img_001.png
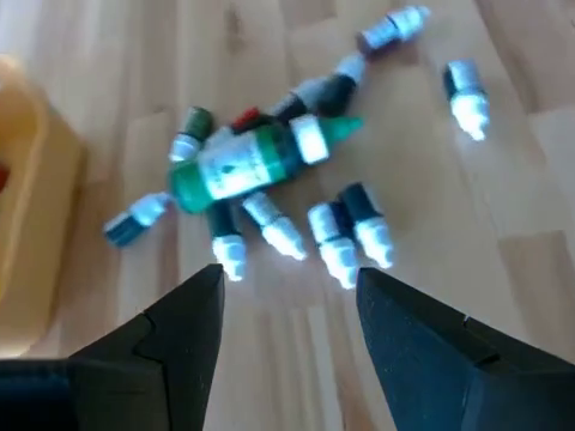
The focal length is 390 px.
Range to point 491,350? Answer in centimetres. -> About 6.5 centimetres
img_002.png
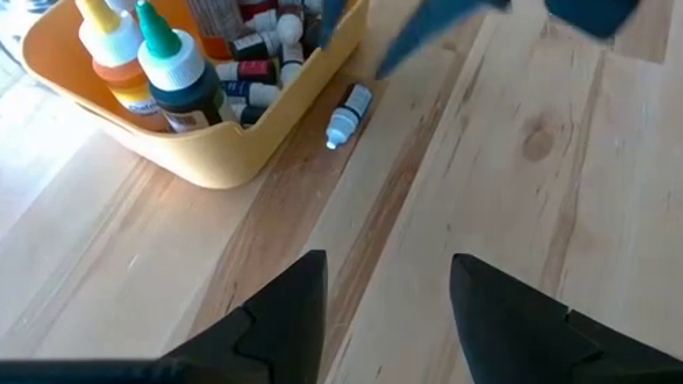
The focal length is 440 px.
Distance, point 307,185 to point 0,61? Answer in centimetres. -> About 28.4 centimetres
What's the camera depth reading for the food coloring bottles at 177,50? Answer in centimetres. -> About 21.3 centimetres
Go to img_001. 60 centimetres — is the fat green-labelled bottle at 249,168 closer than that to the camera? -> Yes
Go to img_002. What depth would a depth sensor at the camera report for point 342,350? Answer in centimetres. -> About 23.8 centimetres
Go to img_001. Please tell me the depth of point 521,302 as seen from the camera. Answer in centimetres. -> About 20.2 centimetres
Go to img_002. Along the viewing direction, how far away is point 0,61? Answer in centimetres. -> About 36.5 centimetres
